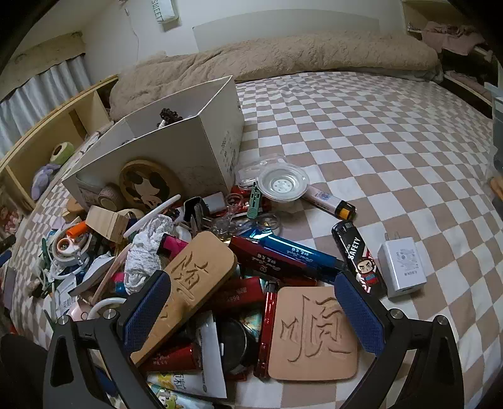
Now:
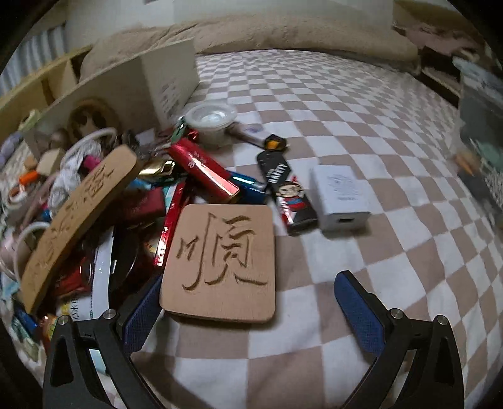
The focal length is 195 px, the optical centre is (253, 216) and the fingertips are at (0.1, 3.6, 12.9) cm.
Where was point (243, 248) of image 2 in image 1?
[334, 326]
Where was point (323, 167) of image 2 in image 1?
[392, 243]
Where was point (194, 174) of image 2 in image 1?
[285, 260]
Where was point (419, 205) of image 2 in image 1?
[461, 255]
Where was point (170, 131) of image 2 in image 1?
[238, 192]
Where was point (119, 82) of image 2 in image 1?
[178, 144]
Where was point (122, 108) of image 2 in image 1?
[183, 170]
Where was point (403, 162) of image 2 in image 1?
[449, 210]
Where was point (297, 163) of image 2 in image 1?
[365, 231]
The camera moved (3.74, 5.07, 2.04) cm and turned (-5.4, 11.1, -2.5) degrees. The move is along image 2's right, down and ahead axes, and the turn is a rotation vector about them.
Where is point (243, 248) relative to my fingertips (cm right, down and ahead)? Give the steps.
Same point in image 1: (334, 326)
Lens distortion: too large to triangulate
Depth ≈ 10.8 cm
Right of the camera = (x - centre x) × depth / focal length = (243 - 253) × 10.8 / 195 = -0.6 cm
Down from the camera = (y - centre y) × depth / focal length = (248 - 216) × 10.8 / 195 = 1.8 cm
Offset = (right, down, depth) - fingertips = (-0.6, 1.8, 10.8) - (0.1, 3.6, 12.9) = (-0.7, -1.8, -2.1) cm
Between the fingers? no
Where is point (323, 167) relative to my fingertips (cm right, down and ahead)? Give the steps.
Same point in image 1: (392, 243)
Lens distortion: too large to triangulate
Depth ≈ 13.7 cm
Right of the camera ≈ 5.2 cm
Down from the camera ≈ -3.6 cm
Offset = (right, down, depth) - fingertips = (5.2, -3.6, 13.7) - (0.1, 3.6, 12.9) = (5.1, -7.2, 0.8) cm
Between the fingers? no
